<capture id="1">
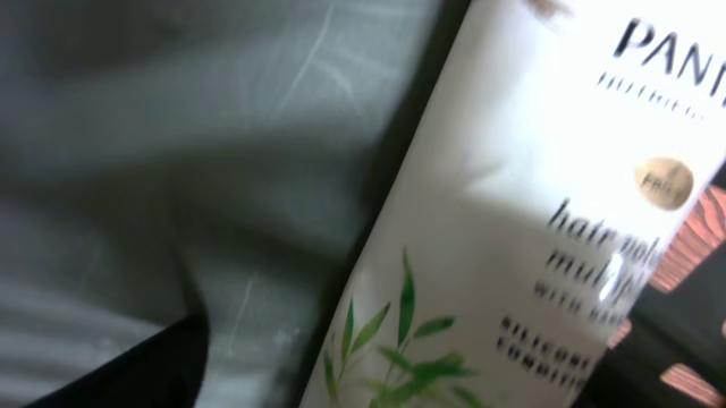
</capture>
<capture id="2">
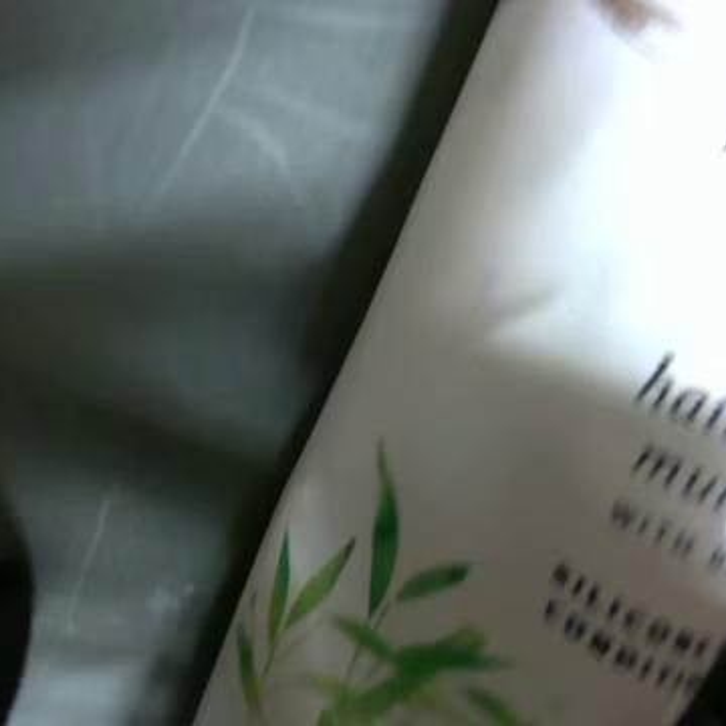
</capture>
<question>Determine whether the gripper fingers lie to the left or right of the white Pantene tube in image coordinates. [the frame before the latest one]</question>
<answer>left</answer>
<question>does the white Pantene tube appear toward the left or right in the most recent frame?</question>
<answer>right</answer>
